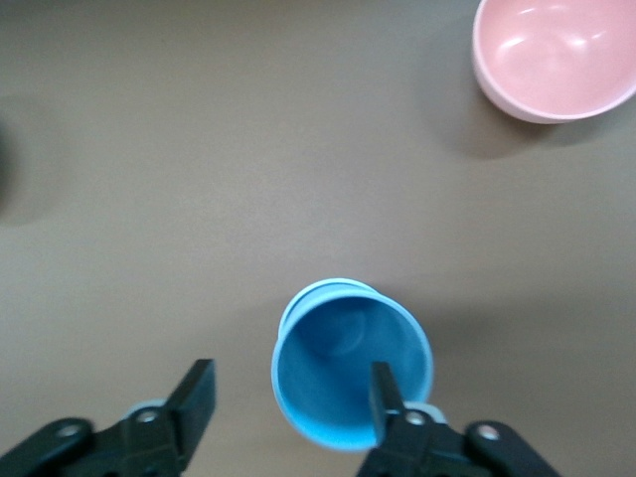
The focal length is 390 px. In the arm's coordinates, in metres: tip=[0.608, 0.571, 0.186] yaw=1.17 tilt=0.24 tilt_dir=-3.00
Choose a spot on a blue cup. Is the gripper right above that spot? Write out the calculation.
Blue cup: pixel (341, 327)
Going straight down, the gripper lands at: (332, 325)
Error right in the image ≈ 0.007 m
Error up in the image ≈ -0.002 m
Image right, in the arm's axes = (cos(yaw), sin(yaw)) = (cos(1.17), sin(1.17)) = (0.390, 0.921)
Image up, in the arm's axes = (-sin(yaw), cos(yaw)) = (-0.921, 0.390)
Move = error right * image right + error up * image up = 0.007 * (0.390, 0.921) + (-0.002) * (-0.921, 0.390) = (0.005, 0.006) m
Target = tip + move = (0.608, 0.571) + (0.005, 0.006) = (0.613, 0.577) m
Length of the move = sqrt(0.005^2 + 0.006^2) = 0.008 m
Lined up (within 0.02 m)? 0.008 < 0.02, so yes
